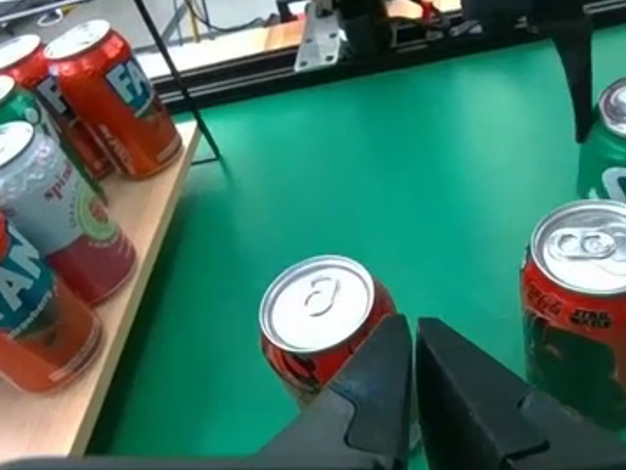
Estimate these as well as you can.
<question>How far does the red can at 107,93 lie from the point of view of this shot?</question>
<answer>439 mm.</answer>
<question>What gripper opening do I need for the red can at 107,93?</question>
<answer>59 mm.</answer>
<question>Give an estimate of the overall length of the red can at 107,93.</question>
<answer>128 mm.</answer>
